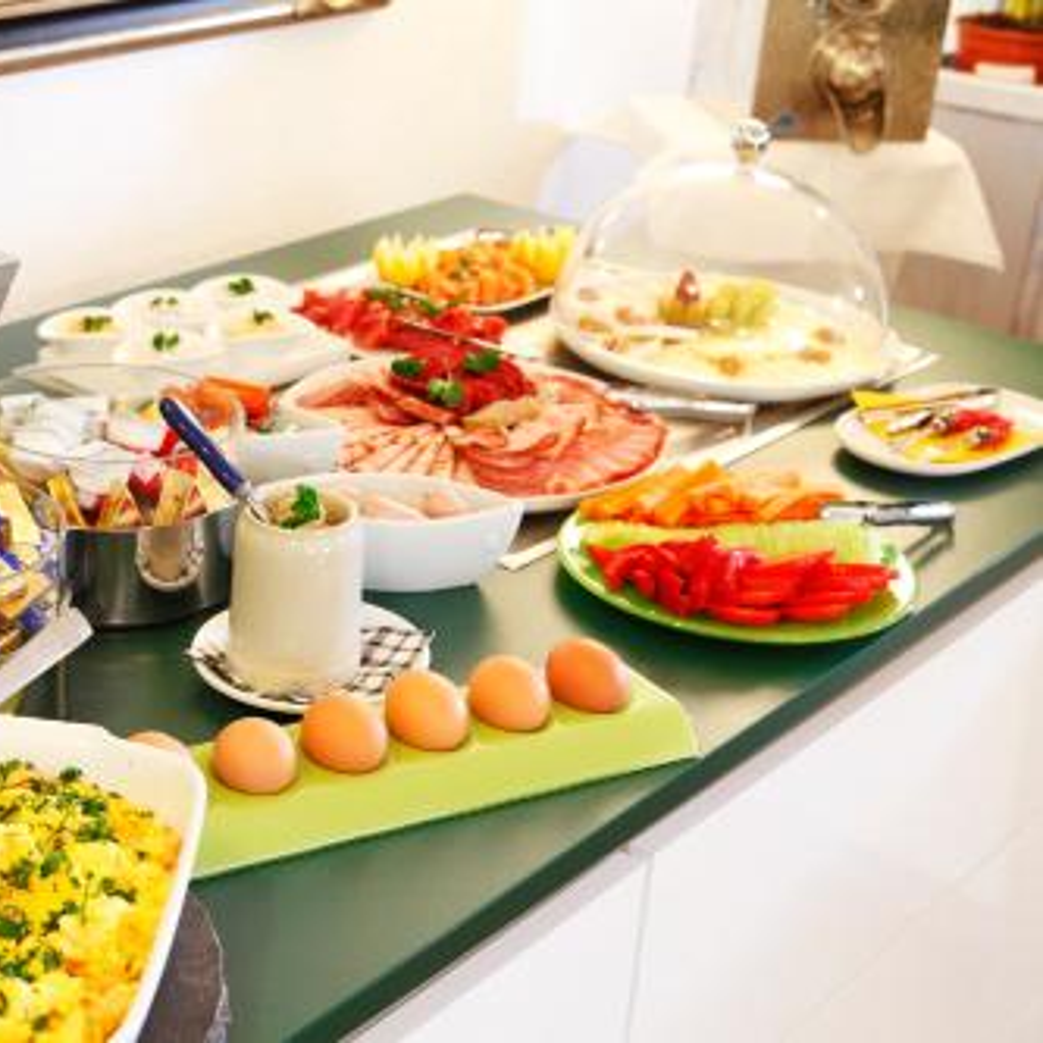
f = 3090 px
the plate of red pepper seen at (747, 577) depth value = 2.2m
the glass cloche width = 0.3m
lens-to-glass cloche distance = 2.8m
the round white plate seen at (527, 368) actual length = 0.3m
the round white plate seen at (527, 368) camera distance = 2.6m
